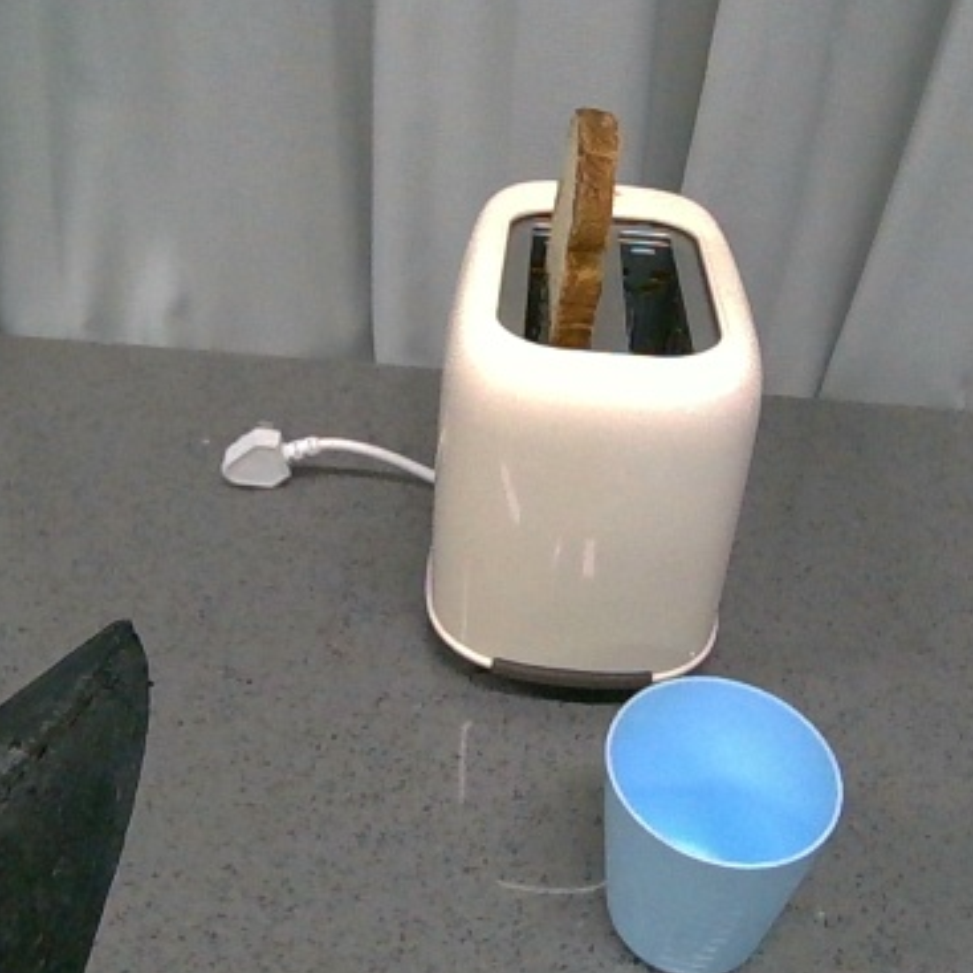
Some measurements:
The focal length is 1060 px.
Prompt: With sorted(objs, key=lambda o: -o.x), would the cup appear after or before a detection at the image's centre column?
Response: before

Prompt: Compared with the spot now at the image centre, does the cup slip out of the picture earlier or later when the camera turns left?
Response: earlier

